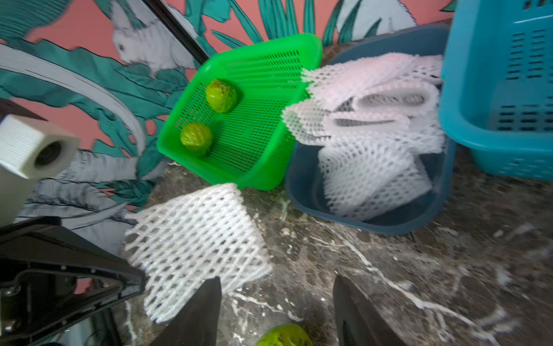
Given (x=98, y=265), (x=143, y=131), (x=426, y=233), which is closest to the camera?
(x=98, y=265)

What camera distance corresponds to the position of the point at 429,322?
0.598 feet

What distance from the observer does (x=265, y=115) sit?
1.412 feet

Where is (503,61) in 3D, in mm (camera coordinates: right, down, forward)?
(274, -130, 231)

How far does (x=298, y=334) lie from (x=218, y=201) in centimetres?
16.1

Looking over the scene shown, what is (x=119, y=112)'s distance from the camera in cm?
54.3

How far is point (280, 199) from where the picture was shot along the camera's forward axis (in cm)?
32.7

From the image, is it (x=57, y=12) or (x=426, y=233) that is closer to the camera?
(x=426, y=233)

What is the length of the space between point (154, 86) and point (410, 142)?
0.68m

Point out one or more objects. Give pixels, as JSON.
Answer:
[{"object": "held foam net", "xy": [194, 248]}, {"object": "grey-blue tub", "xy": [373, 223]}, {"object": "spare foam nets", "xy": [373, 120]}]

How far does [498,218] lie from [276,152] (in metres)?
0.24

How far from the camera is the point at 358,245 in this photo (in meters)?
0.24

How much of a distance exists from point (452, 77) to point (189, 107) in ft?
1.65

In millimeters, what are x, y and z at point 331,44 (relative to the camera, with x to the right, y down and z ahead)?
(133, -284, 443)

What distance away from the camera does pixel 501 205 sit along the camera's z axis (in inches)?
7.40

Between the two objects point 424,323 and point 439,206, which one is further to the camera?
point 424,323

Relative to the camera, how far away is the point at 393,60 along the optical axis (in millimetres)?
207

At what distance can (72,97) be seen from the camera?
0.47 metres
